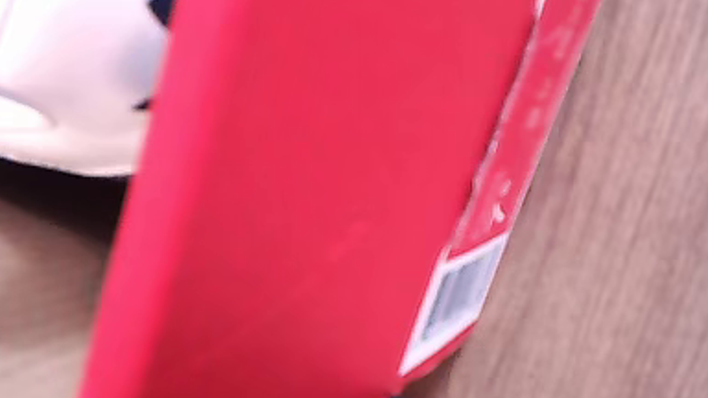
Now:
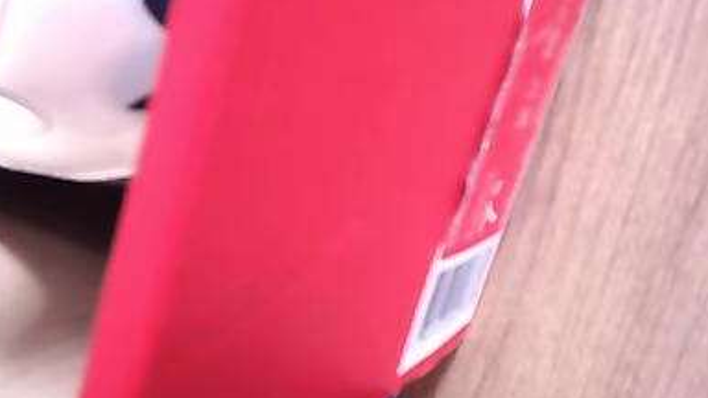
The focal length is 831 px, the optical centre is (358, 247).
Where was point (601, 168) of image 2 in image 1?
[623, 147]
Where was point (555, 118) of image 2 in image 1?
[577, 96]
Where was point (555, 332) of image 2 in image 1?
[574, 314]
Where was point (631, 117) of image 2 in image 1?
[655, 94]
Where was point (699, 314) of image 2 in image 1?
out of view
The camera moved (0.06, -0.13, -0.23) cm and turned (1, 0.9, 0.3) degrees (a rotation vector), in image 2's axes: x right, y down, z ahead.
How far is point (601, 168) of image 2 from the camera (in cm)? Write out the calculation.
In image 1: (623, 147)
Lens distortion: small
With the camera's turn undone = (623, 147) rotated by (-1, -0.9, -0.3) degrees = (608, 161)
Shift in x = 608 − 601 = 7 px, too small to triangulate
Estimated depth ≈ 16.5 cm
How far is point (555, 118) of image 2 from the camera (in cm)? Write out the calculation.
In image 1: (577, 96)
Lens distortion: small
With the camera's turn undone = (577, 96) rotated by (-1, -0.9, -0.3) degrees = (562, 110)
Shift in y = 110 − 118 = -8 px, too small to triangulate
Estimated depth ≈ 16.8 cm
